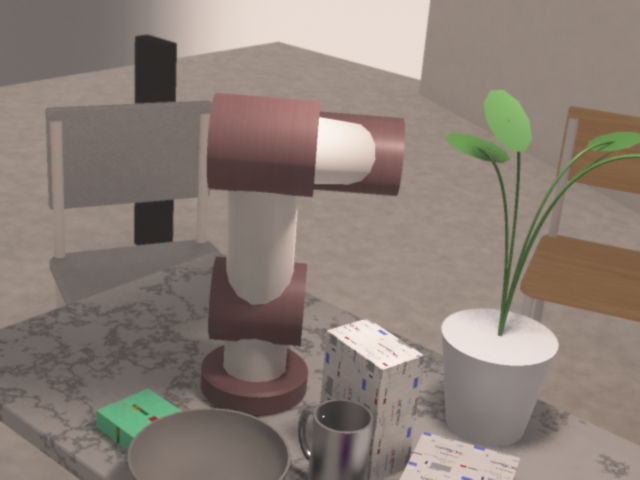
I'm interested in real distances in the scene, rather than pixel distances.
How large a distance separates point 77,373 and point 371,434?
45.7 cm

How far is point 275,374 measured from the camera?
51.22 inches

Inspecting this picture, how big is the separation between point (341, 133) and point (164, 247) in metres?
1.48

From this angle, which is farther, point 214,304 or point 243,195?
point 214,304

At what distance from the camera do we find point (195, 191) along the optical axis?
2627 mm

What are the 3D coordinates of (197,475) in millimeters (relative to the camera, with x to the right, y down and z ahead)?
(-143, 275, 1153)

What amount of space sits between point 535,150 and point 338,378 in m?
4.15

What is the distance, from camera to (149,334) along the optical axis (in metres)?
1.46

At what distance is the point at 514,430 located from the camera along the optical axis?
1.25 m

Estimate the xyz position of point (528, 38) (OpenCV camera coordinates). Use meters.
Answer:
(1.073, -1.037, 5.087)

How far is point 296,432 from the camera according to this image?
1.25 m

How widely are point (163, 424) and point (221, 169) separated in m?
0.32

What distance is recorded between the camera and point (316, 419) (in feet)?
3.58

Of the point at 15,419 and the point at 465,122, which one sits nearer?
the point at 15,419

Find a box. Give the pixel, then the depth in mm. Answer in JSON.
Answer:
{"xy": [376, 386], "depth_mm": 1119}

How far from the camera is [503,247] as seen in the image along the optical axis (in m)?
4.00

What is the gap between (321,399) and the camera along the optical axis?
121.4cm

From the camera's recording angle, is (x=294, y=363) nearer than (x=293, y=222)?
No
